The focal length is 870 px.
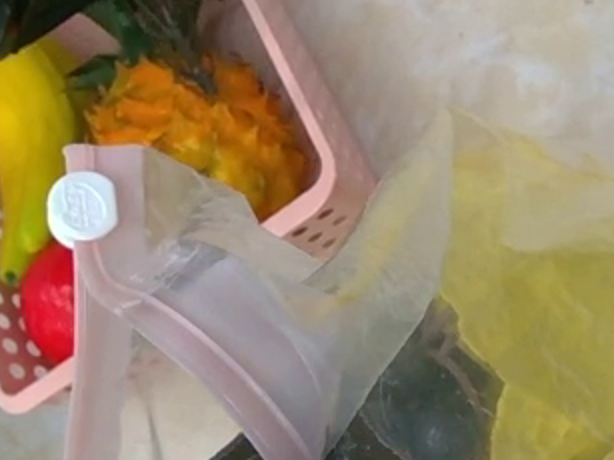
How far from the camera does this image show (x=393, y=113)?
446 millimetres

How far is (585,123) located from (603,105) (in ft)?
0.04

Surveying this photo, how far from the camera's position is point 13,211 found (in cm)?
46.7

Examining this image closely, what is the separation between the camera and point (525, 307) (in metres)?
0.32

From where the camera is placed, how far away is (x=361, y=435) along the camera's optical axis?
11.0cm

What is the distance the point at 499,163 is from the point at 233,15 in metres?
0.17

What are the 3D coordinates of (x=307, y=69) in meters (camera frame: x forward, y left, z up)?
(0.416, 0.000, 0.076)

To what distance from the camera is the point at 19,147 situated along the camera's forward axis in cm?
47.9

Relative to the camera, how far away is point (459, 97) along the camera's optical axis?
42.9 cm

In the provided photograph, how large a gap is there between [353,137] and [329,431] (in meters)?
0.34

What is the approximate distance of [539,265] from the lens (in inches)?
12.68

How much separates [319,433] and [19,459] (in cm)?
46.3

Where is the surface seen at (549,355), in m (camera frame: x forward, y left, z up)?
(0.313, -0.089, -0.046)

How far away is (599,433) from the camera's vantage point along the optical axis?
30.4 centimetres

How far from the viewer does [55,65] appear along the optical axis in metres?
0.50

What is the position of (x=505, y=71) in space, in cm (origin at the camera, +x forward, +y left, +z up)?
(41.9, -9.6, 7.7)
